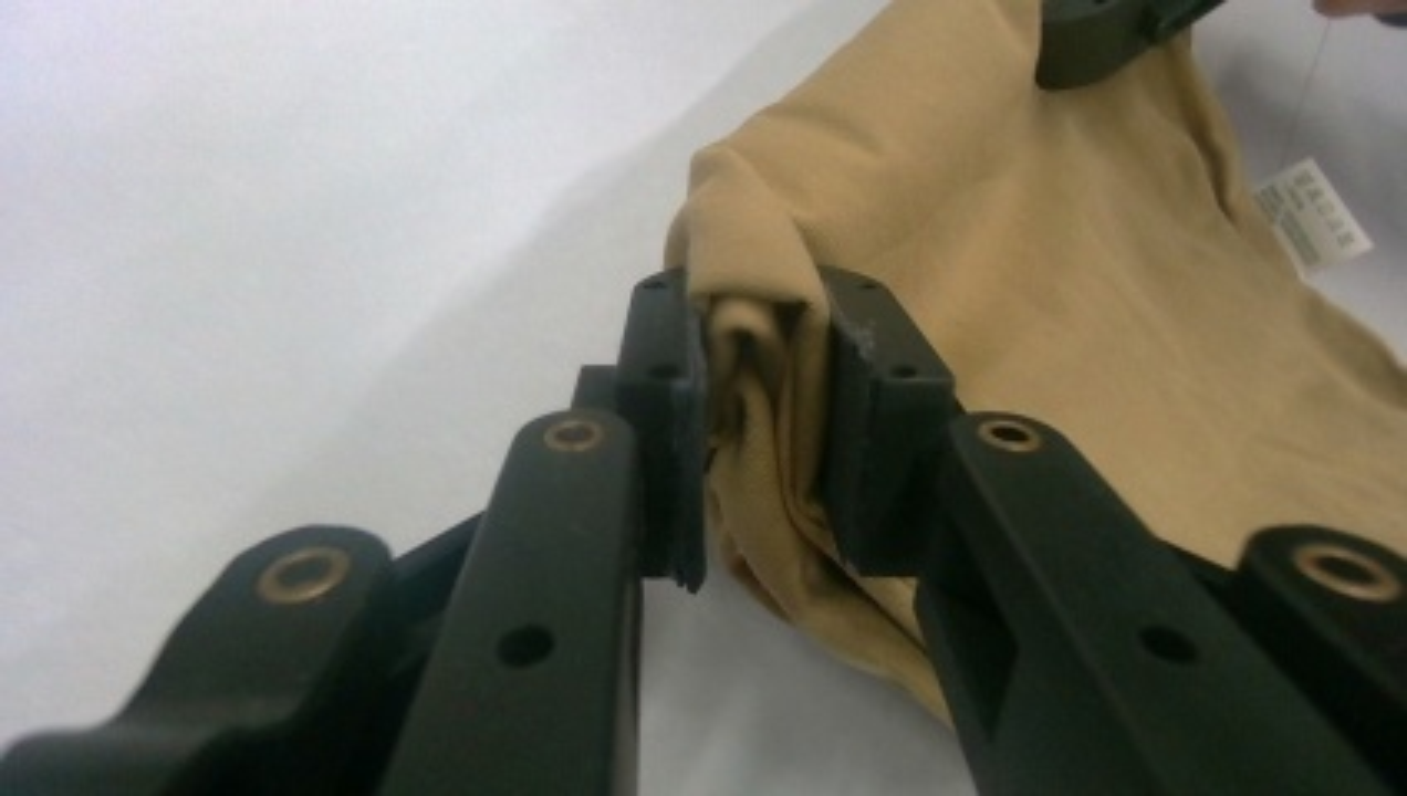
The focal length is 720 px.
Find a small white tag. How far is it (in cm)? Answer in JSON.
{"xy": [1315, 213], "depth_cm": 20.6}
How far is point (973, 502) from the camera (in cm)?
6.8
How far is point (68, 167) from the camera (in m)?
0.115
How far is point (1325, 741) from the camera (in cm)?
4.4
